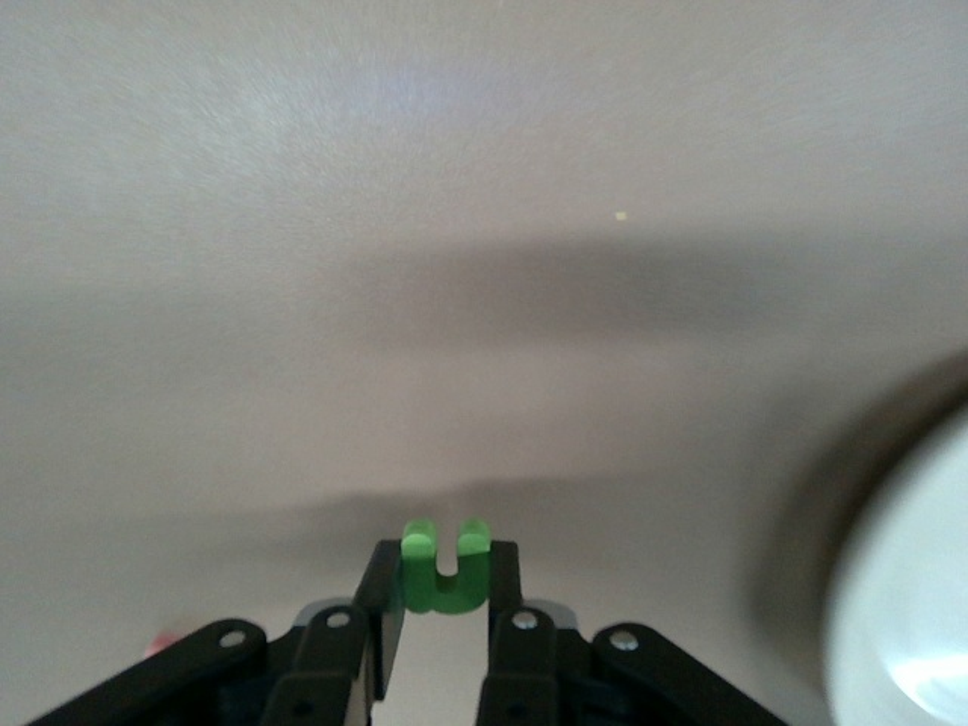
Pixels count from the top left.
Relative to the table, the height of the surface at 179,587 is 0 mm.
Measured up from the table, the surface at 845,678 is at 19 mm.
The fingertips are 35 mm off the table.
